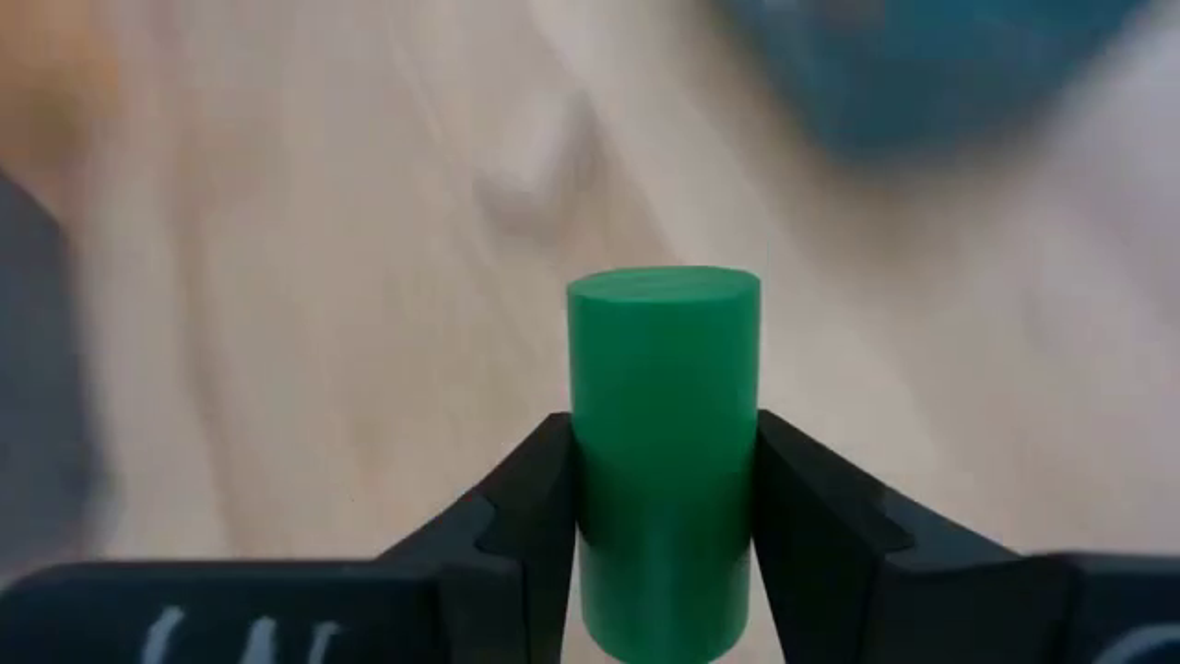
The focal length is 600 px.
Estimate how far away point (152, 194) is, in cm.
27.6
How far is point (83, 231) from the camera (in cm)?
27.0
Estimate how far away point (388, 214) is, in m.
0.26
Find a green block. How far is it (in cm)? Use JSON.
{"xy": [660, 320], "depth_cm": 8.0}
